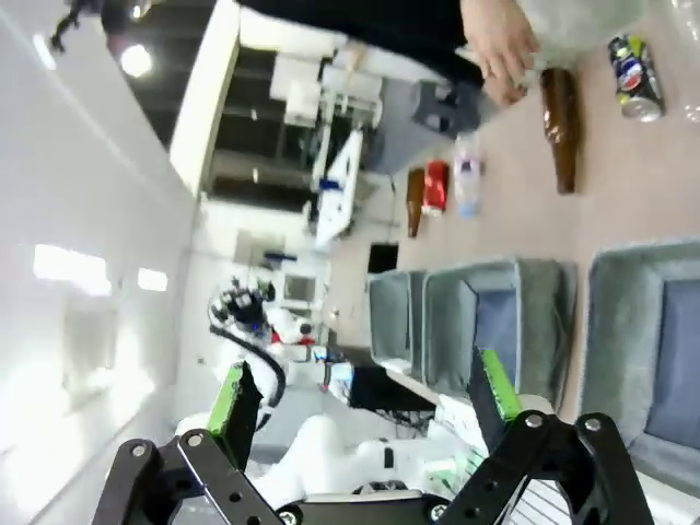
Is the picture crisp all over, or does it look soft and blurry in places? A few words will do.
Soft and blurry in places
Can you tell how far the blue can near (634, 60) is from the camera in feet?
0.9
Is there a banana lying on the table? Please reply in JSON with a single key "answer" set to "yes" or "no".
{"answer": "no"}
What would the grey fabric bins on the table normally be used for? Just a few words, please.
Storing or sorting items
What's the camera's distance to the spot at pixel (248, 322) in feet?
3.0
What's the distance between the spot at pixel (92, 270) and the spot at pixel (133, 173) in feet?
3.3
